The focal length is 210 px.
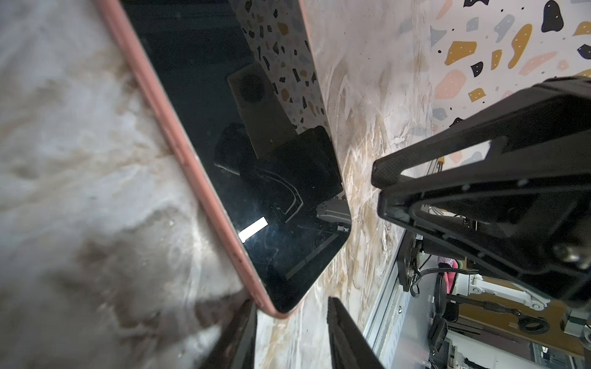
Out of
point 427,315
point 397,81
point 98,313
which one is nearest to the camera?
point 98,313

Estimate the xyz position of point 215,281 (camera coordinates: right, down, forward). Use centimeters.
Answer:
(-3.1, 3.3, 8.3)

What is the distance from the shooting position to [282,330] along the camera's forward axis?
0.379ft

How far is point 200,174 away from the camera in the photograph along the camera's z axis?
69 mm

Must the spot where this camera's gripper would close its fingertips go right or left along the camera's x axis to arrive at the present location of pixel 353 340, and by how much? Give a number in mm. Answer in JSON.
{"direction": "right", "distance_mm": 21}

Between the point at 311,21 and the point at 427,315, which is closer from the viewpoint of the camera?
the point at 311,21

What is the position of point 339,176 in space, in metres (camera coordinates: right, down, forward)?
(0.030, -0.010, 0.129)

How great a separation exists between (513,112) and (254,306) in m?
0.14

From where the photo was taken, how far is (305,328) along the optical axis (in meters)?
0.13

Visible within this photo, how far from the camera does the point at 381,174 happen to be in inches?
4.52

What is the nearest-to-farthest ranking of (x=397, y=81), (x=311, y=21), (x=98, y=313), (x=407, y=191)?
1. (x=98, y=313)
2. (x=407, y=191)
3. (x=311, y=21)
4. (x=397, y=81)

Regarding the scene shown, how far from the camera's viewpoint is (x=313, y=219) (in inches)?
4.42

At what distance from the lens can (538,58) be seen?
40.2 cm

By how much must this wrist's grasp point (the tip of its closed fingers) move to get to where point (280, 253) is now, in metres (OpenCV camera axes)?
(-0.004, -0.026, 0.000)

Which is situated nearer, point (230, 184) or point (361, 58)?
point (230, 184)

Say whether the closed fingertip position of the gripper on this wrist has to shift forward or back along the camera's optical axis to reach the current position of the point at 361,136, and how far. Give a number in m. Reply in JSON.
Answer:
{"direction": "forward", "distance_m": 0.089}

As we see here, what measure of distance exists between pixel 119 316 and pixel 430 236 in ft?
0.41

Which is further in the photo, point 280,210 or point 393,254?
point 393,254

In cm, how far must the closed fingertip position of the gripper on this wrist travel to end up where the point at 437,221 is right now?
8.0

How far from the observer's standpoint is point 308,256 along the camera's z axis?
0.11m

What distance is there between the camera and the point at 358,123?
0.18 meters

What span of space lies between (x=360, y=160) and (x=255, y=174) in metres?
0.13

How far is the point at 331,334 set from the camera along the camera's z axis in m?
0.09

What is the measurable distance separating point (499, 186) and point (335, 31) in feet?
0.43

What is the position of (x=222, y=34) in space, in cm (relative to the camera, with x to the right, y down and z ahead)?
(-2.4, -5.2, 7.2)

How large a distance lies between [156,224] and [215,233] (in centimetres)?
2.1

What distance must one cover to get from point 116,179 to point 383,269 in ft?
0.86
